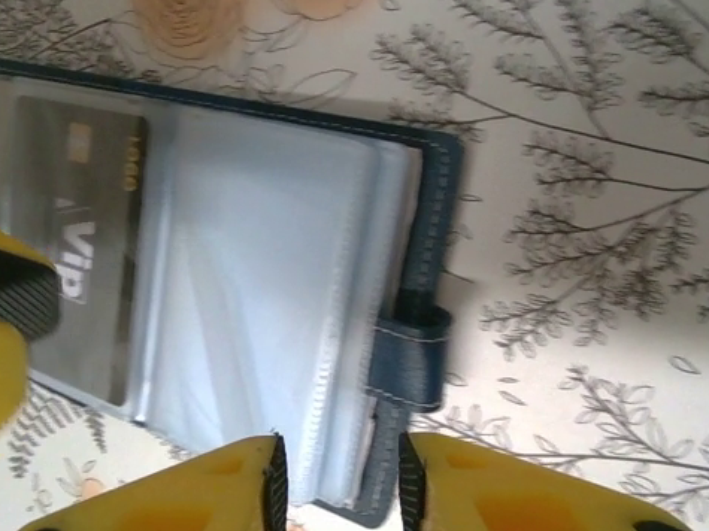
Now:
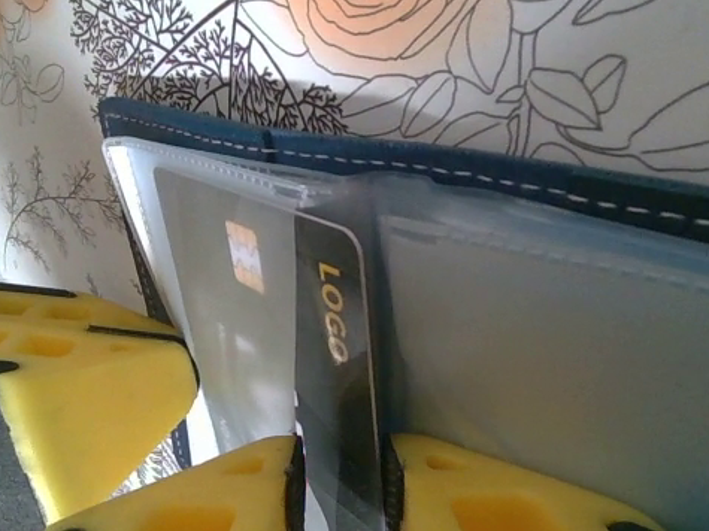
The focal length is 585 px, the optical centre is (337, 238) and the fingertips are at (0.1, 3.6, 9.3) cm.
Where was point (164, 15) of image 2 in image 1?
[56, 22]
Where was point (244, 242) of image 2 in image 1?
[80, 134]
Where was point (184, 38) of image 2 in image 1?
[68, 36]
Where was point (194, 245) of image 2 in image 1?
[37, 150]
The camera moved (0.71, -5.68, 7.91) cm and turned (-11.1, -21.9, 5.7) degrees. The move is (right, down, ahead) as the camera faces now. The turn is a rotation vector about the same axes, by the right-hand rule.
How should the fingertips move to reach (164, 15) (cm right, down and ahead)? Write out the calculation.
In image 1: (56, 22)
Lens distortion: small
Corrected for the turn = (56, 22) rotated by (11.1, 21.9, -5.7) degrees = (262, -68)
Shift in x = 262 − 164 = 98 px
Pixels from centre = 262 − 337 = -75 px
Depth = (focal length × move right − pixels from centre × move ahead) / shift = (585 × 0.71 − (-75) × 7.91) / 98 = (415.35 − (-593.25)) / 98 = 1008.6 / 98 = 10.3 cm
Right of the camera = (x − centre x) × depth / focal length = (164 − 337) × 10.3 / 585 = -3.0 cm
Down from the camera = (y − centre y) × depth / focal length = (15 − 238) × 10.3 / 585 = -3.9 cm
From the fingertips = (right, down, depth) − fingertips = (-3.0, -3.9, 10.3) − (0.1, 3.6, 9.3) = (-3.1, -7.5, 1.0) cm
Between the fingers? no
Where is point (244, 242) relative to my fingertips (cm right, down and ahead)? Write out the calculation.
In image 1: (80, 134)
Lens distortion: small
Corrected for the turn = (80, 134) rotated by (11.1, 21.9, -5.7) degrees = (299, 40)
Shift in y = 40 − 242 = -202 px
Pixels from centre = 40 − 238 = -198 px
Depth = (focal length × move down − pixels from centre × move ahead) / shift = (585 × (-5.68) − (-198) × 7.91) / (-202) = (-3322.8 − (-1566.18)) / (-202) = -1756.62 / (-202) = 8.7 cm
Right of the camera = (x − centre x) × depth / focal length = (244 − 337) × 8.7 / 585 = -1.4 cm
Down from the camera = (y − centre y) × depth / focal length = (242 − 238) × 8.7 / 585 = 0.1 cm
From the fingertips = (right, down, depth) − fingertips = (-1.4, 0.1, 8.7) − (0.1, 3.6, 9.3) = (-1.5, -3.5, -0.6) cm
Between the fingers? no
